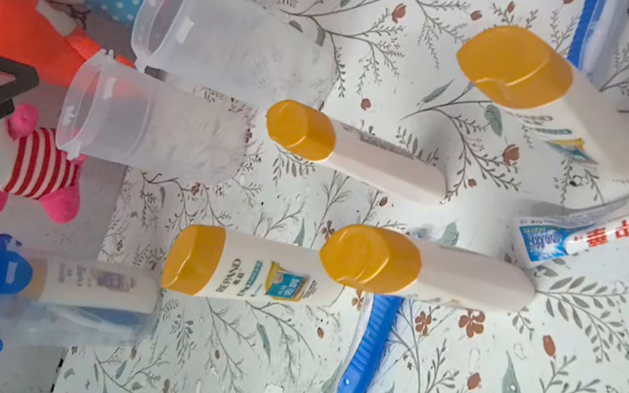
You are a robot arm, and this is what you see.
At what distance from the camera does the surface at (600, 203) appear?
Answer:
0.249 metres
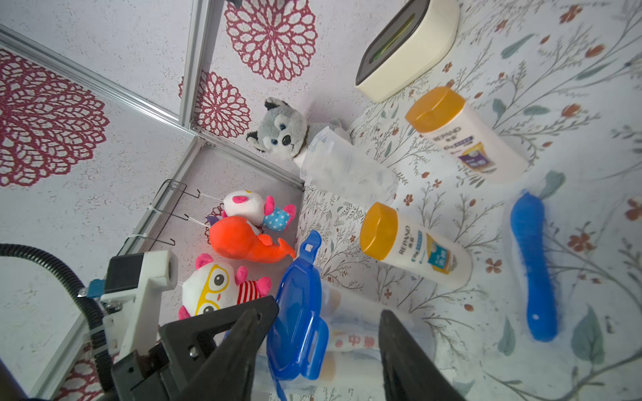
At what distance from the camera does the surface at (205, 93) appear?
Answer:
0.645 metres
